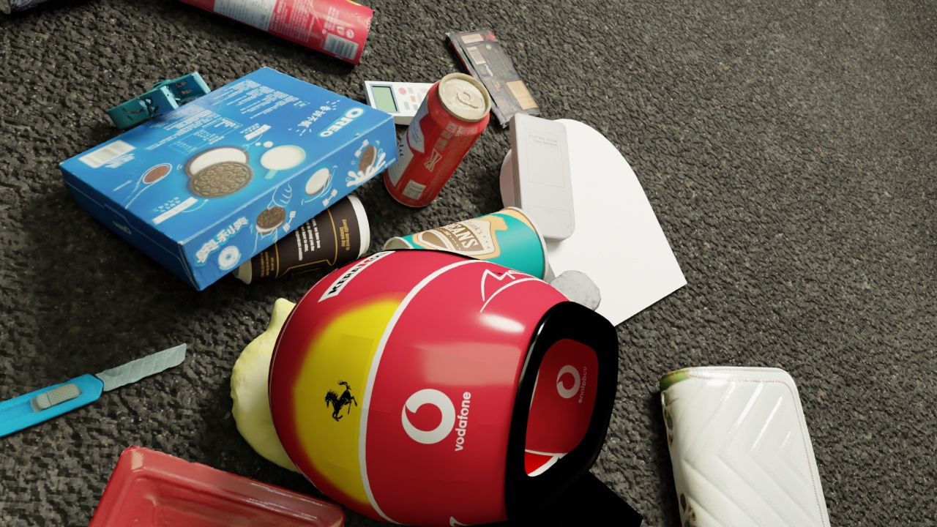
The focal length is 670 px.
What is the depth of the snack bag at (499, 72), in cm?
89.7
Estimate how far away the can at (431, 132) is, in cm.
71.0
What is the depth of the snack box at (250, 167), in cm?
62.6
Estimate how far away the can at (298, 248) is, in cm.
66.0
